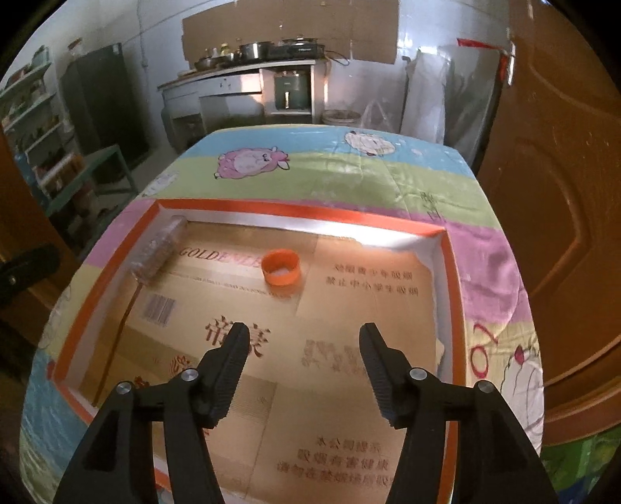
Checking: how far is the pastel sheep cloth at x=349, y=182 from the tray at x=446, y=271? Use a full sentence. The direct distance between the pastel sheep cloth at x=349, y=182 and the tray at x=446, y=271 works out to 0.166 m.
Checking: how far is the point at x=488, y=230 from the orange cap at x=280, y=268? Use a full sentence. The direct distance between the point at x=488, y=230 and the orange cap at x=280, y=268 works out to 0.248 m.
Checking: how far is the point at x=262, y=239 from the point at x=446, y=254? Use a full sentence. The direct distance between the point at x=262, y=239 and the point at x=446, y=254 works out to 0.162 m.
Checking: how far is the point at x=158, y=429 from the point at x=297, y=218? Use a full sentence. The direct distance between the point at x=158, y=429 and the point at x=297, y=218 works out to 0.207 m.
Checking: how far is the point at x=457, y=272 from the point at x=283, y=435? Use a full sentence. The direct distance between the point at x=457, y=272 and the point at x=283, y=435 works out to 0.161 m.
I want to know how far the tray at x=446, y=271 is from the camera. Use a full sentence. Along the camera's viewing axis, the tray at x=446, y=271 is 0.163 m out.
